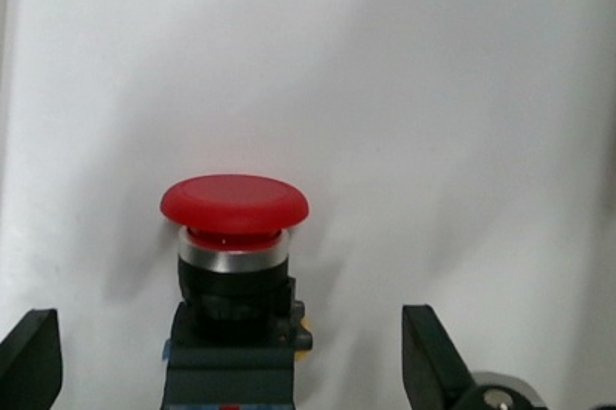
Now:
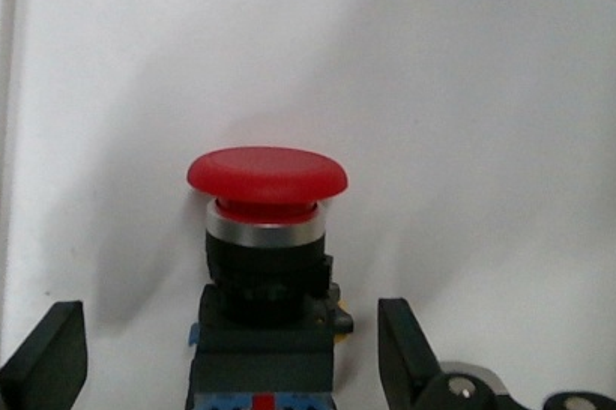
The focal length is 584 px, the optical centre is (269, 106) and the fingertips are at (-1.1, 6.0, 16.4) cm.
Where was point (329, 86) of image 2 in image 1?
[297, 116]
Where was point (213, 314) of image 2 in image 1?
[184, 330]
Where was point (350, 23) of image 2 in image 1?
[318, 60]
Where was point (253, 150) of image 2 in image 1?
[223, 179]
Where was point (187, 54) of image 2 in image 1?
[164, 87]
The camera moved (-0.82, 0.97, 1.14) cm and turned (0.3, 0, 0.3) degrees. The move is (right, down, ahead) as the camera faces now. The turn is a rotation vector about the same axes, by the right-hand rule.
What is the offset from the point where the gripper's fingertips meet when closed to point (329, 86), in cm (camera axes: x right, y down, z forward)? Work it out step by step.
In image 1: (297, 116)
Lens distortion: small
With the camera's turn undone = (297, 116) rotated by (-0.3, 0, -0.3) degrees = (297, 119)
Shift in y = 119 - 86 = 33 px
Pixels from centre = 119 - 106 = 13 px
Depth = (focal length * move down - pixels from centre * move ahead) / shift = (584 * 0.97 - 13 * 1.14) / 33 = (566.48 - 14.82) / 33 = 551.66 / 33 = 16.7 cm
Right of the camera = (x - centre x) * depth / focal length = (329 - 269) * 16.7 / 584 = 1.7 cm
Down from the camera = (y - centre y) * depth / focal length = (86 - 106) * 16.7 / 584 = -0.6 cm
Offset = (right, down, depth) - fingertips = (1.7, -0.6, 16.7) - (-1.1, 6.0, 16.4) = (2.8, -6.6, 0.3) cm
Between the fingers? no
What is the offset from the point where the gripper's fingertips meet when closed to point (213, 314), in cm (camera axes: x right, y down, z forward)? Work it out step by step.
In image 1: (184, 330)
Lens distortion: small
With the camera's turn undone = (184, 330) rotated by (-0.3, 0, -0.3) degrees = (185, 334)
Shift in x = 185 - 213 = -28 px
Pixels from centre = 185 - 269 = -84 px
Depth = (focal length * move right - pixels from centre * move ahead) / shift = (584 * (-0.82) - (-84) * 1.14) / (-28) = (-478.88 - (-95.76)) / (-28) = -383.12 / (-28) = 13.7 cm
Right of the camera = (x - centre x) * depth / focal length = (213 - 269) * 13.7 / 584 = -1.3 cm
Down from the camera = (y - centre y) * depth / focal length = (314 - 106) * 13.7 / 584 = 4.9 cm
Offset = (right, down, depth) - fingertips = (-1.3, 4.9, 13.7) - (-1.1, 6.0, 16.4) = (-0.2, -1.1, -2.7) cm
Between the fingers? maybe
